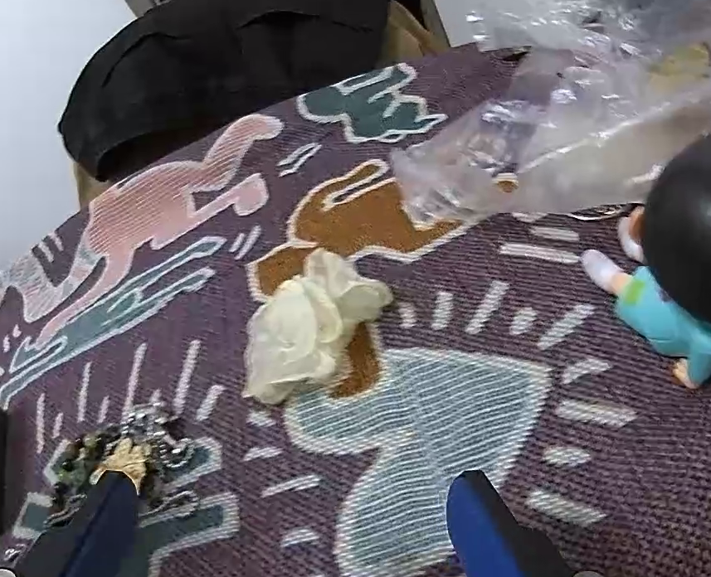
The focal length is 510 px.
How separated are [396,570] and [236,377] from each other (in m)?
0.14

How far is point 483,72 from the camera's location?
1.303ft

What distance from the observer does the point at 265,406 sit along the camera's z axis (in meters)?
0.23

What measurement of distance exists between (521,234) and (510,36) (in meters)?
0.13

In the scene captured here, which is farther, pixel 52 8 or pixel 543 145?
pixel 52 8

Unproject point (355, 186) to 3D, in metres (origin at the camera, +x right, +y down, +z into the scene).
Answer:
(0.001, -0.069, 0.346)

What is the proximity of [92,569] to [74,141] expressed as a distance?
2.170 feet

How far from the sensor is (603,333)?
0.20 meters

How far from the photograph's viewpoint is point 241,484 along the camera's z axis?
0.20m

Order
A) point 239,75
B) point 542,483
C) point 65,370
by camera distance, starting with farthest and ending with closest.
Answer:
point 239,75 → point 65,370 → point 542,483

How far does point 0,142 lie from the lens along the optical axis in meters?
1.41

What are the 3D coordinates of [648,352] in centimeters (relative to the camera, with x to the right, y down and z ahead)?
(11.9, 2.2, 18.1)

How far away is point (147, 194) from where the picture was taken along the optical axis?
436mm

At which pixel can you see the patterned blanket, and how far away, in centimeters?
[695, 481], 13.6 centimeters

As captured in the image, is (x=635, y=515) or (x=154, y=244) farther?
(x=154, y=244)

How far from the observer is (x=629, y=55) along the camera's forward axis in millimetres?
227

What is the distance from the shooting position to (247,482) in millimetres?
205

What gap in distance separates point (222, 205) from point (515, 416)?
0.30 m
